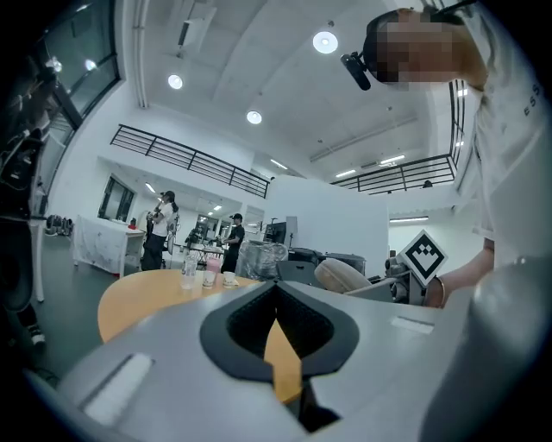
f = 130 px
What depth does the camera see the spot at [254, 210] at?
539 centimetres
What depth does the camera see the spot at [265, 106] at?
412 centimetres
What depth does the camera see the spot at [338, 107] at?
366 centimetres
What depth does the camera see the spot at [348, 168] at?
680 centimetres
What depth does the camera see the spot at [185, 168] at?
359 centimetres
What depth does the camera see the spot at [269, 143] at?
559 centimetres
